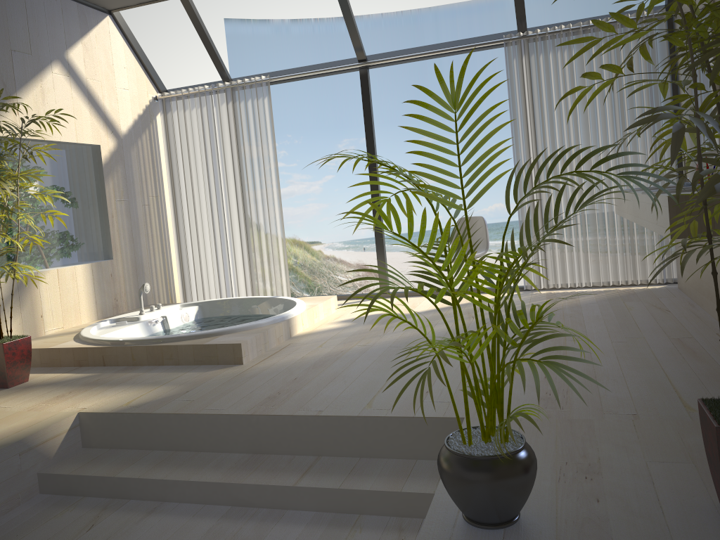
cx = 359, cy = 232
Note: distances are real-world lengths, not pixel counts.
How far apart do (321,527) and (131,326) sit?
2863 millimetres

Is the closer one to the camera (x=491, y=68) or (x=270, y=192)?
(x=270, y=192)

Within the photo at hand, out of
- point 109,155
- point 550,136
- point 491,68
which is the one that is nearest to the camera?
point 550,136

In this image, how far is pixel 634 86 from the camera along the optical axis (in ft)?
15.6

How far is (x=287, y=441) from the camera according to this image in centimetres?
263

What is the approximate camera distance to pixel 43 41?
472 centimetres

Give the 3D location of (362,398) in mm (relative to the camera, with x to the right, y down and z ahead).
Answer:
(11, 734, 2759)

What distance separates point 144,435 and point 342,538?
3.91ft

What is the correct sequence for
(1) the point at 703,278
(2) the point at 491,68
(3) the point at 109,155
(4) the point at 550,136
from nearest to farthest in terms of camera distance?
1. (1) the point at 703,278
2. (4) the point at 550,136
3. (3) the point at 109,155
4. (2) the point at 491,68

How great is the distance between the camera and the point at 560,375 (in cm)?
143

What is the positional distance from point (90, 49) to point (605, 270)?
180 inches

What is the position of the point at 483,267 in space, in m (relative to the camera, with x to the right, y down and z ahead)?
(0.28, 0.08, 1.42)

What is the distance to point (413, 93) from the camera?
15.5 m

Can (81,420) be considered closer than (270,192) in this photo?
Yes

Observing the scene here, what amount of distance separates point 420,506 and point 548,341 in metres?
1.56

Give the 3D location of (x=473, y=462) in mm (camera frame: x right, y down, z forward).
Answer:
(282, 570, 1544)

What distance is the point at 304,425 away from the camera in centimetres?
260

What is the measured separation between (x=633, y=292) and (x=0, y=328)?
4.28 meters

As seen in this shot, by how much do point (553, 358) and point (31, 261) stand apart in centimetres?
416

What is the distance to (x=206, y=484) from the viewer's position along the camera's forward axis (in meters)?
2.45

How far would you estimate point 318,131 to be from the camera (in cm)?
1548

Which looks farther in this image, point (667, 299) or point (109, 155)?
point (109, 155)

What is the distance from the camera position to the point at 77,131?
4993 mm
